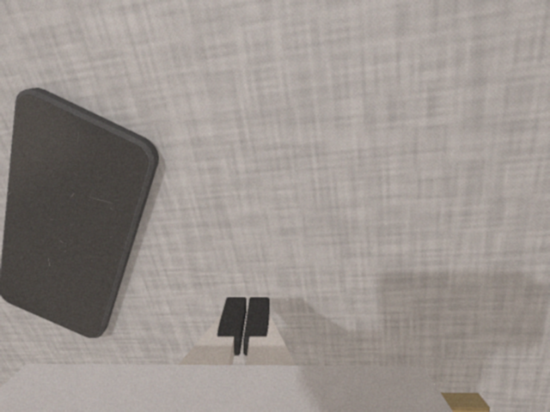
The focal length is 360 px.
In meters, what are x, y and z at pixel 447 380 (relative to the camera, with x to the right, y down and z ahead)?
(0.099, 0.101, 0.210)

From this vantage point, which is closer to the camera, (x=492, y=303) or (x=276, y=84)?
(x=276, y=84)

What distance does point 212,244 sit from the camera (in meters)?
0.19

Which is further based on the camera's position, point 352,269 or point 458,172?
point 352,269

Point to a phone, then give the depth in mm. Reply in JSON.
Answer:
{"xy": [70, 210], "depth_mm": 186}

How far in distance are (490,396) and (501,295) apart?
73 millimetres

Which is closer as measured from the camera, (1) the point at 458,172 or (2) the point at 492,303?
(1) the point at 458,172

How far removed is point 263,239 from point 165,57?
3.74 inches

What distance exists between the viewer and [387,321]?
0.20 m

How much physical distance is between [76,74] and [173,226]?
0.08 metres

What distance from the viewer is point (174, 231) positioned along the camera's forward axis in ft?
0.63

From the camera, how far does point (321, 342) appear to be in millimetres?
211

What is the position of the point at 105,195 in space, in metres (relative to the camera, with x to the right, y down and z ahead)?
(-0.084, -0.005, 0.179)

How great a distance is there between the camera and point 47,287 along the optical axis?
21.3cm

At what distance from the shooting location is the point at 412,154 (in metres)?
0.16

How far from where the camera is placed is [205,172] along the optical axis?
0.17 metres

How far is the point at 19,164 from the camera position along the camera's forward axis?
7.03 inches

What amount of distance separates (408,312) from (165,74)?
16.8 cm
